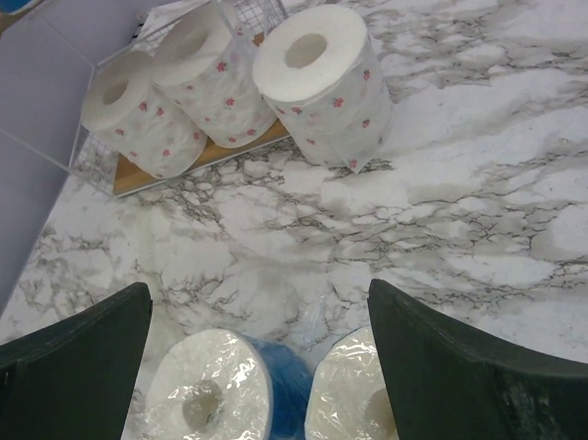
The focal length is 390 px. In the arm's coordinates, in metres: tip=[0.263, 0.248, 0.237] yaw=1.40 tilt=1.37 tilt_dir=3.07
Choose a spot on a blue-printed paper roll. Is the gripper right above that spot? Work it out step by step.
Blue-printed paper roll: at (227, 398)
Spot straight below the gripper: (350, 347)
Offset right in the picture: about -0.091 m
Offset up in the picture: about -0.026 m
Picture right, in the arm's axes = (cos(yaw), sin(yaw)) = (cos(1.40), sin(1.40)) = (0.170, 0.985)
Picture up, in the arm's axes = (-sin(yaw), cos(yaw)) = (-0.985, 0.170)
Move = offset right * picture right + offset up * picture up = -0.091 * (0.170, 0.985) + (-0.026) * (-0.985, 0.170) = (0.010, -0.094) m
New position = tip + move = (0.263, 0.248) + (0.010, -0.094) = (0.273, 0.154) m
Distance to move = sqrt(0.010^2 + (-0.094)^2) = 0.095 m
Lined up (within 0.02 m)? 0.095 >= 0.02, so no
